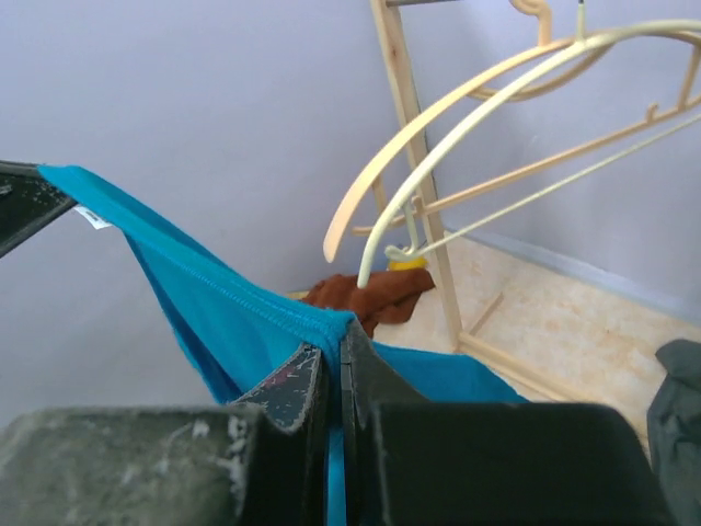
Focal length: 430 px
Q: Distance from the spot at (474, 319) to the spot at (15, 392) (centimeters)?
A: 72.6 cm
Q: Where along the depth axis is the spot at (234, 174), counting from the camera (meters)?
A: 0.682 m
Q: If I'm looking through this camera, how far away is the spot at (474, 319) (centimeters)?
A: 79.5 cm
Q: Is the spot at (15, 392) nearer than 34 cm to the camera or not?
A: no
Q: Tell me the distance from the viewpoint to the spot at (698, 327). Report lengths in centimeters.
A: 66.4 cm
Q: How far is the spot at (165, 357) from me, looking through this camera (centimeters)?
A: 71.7 cm
